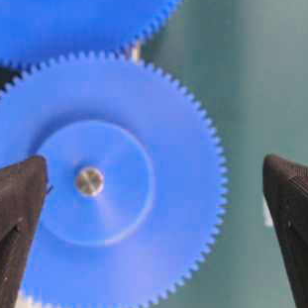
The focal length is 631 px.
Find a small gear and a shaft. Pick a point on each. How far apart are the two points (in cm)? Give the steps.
Small gear: at (130, 258), depth ≈ 28.3 cm
Shaft: at (90, 181), depth ≈ 27.3 cm
Gap in the image plane ≈ 3.9 cm
Depth gap = 28.3 − 27.3 = 1.0 cm
Total distance = √(gap in the image plane² + depth gap²) = √(3.9² + 1.0²) = 4.0 cm
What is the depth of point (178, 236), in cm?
28.4
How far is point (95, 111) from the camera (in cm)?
29.0
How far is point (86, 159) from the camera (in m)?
0.279
